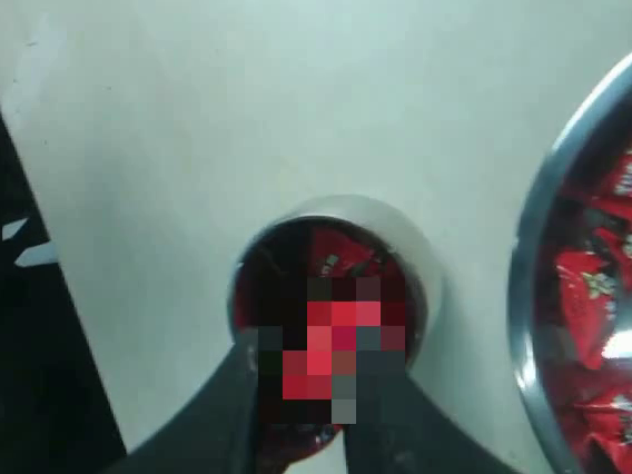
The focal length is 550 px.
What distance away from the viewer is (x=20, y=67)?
0.972 feet

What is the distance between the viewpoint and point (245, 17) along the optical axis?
258 millimetres

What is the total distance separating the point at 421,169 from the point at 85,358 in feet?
0.752

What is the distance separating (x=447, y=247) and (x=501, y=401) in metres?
0.071

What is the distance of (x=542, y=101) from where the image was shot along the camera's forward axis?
0.226m

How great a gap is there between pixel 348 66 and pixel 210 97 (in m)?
0.070

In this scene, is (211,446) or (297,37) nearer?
(211,446)

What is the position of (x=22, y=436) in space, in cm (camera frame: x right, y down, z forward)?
(-20.2, 13.8, 38.5)

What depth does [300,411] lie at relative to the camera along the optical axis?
3.49 inches

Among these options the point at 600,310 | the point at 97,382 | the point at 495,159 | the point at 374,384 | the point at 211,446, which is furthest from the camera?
the point at 97,382

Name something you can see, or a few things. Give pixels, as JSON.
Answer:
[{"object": "candy", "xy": [333, 335]}]

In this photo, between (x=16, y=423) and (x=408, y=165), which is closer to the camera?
(x=408, y=165)

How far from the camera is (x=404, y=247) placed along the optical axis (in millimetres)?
181

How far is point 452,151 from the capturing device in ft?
0.782

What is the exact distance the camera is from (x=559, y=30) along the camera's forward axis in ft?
0.728

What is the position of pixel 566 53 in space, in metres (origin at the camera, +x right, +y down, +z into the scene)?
(0.101, -0.074, 0.222)

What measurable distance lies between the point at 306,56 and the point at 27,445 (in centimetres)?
32.6

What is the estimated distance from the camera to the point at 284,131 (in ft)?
0.849
